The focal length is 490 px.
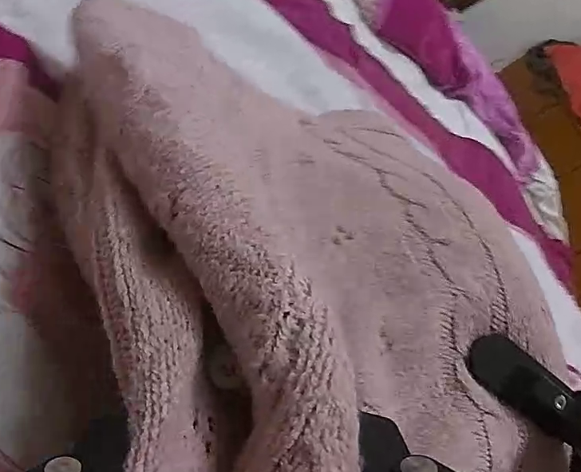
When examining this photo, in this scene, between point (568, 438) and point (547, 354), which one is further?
point (547, 354)

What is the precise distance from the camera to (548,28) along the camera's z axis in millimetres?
2189

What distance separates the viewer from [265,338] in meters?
0.089

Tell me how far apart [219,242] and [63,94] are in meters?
0.115

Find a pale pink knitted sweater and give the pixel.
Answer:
(282, 225)

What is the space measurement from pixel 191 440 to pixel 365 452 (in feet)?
0.107

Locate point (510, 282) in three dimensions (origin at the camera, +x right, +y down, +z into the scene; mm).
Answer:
(87, 18, 180)

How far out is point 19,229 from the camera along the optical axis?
0.458 ft

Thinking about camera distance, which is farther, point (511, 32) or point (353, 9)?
point (511, 32)

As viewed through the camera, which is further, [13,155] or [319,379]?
[13,155]

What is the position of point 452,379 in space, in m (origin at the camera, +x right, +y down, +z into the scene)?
(0.056, 0.048, 0.157)

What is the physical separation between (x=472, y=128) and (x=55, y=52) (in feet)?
2.512

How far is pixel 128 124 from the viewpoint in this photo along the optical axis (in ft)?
0.378

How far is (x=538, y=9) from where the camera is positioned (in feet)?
6.879

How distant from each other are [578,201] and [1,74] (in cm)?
222.5

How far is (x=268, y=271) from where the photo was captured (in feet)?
0.312

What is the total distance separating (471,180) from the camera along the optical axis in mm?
694

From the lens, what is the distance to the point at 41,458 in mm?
112
